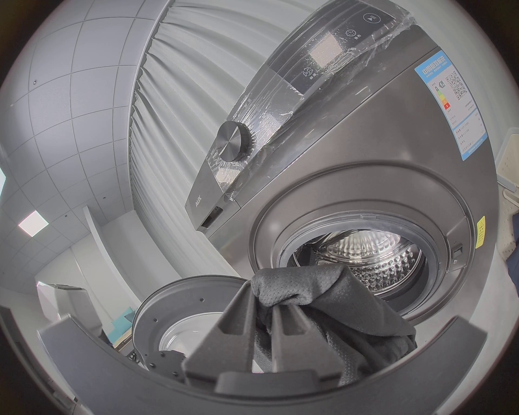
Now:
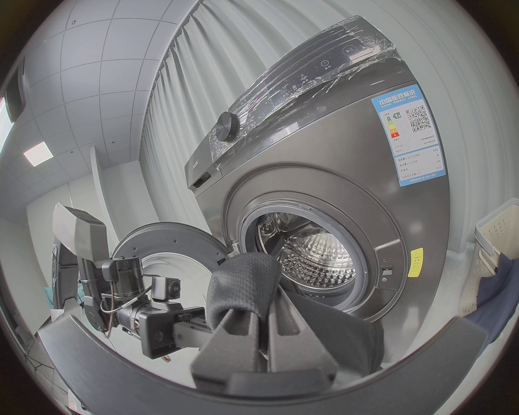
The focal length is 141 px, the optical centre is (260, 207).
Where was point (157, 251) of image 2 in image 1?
[183, 317]
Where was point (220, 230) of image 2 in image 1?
[250, 270]
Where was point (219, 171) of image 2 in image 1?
[233, 201]
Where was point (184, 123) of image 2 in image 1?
[170, 161]
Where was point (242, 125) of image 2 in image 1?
[255, 133]
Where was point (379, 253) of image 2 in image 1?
[450, 236]
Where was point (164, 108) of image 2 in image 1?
[146, 152]
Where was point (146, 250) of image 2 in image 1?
[170, 318]
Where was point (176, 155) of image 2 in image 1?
[170, 196]
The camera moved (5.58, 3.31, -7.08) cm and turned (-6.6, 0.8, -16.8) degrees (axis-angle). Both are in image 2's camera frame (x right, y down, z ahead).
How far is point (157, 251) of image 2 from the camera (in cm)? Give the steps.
Same point in image 1: (183, 317)
Lens distortion: too large to triangulate
Depth ≈ 33.5 cm
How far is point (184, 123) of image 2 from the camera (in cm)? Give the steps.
Same point in image 1: (170, 161)
Lens distortion: too large to triangulate
Depth ≈ 119.3 cm
